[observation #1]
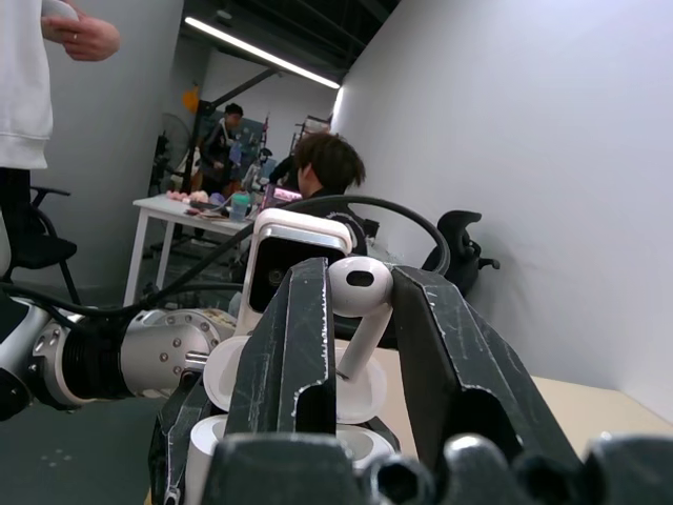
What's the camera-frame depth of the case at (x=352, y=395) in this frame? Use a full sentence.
The case at (x=352, y=395) sits 138 millimetres from the camera.
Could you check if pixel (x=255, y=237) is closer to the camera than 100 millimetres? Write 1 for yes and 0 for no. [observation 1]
0
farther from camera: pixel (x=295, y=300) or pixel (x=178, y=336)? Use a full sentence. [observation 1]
Of pixel (x=295, y=300) and pixel (x=178, y=336), the one farther from the camera is pixel (x=178, y=336).
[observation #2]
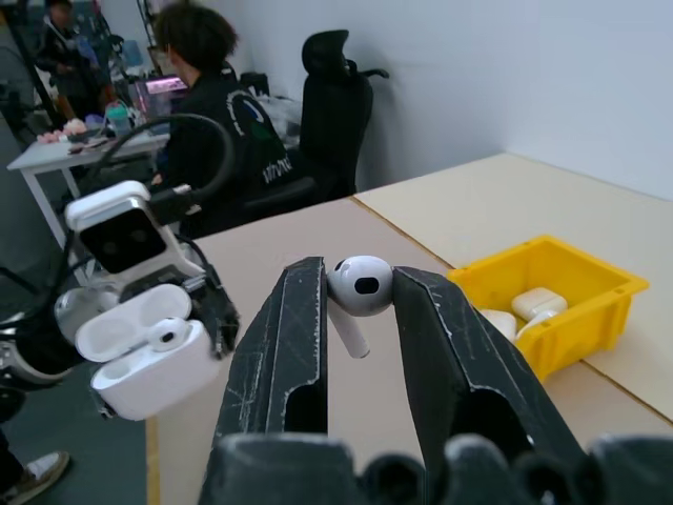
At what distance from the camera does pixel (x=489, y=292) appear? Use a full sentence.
Looking through the camera, pixel (x=489, y=292) is about 435 millimetres away.
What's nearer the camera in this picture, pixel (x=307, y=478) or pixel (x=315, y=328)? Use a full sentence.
From the camera's viewpoint, the closer of pixel (x=307, y=478) and pixel (x=315, y=328) is pixel (x=307, y=478).
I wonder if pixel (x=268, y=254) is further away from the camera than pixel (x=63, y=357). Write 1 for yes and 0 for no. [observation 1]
0
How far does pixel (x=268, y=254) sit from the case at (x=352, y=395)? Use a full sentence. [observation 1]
The case at (x=352, y=395) and pixel (x=268, y=254) sit about 71 millimetres from each other.
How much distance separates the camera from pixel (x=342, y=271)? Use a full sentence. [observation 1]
Pixel (x=342, y=271) is at a depth of 101 millimetres.
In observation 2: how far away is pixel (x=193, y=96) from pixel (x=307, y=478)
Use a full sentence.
Pixel (x=193, y=96) lies at a distance from pixel (x=307, y=478) of about 1239 millimetres.
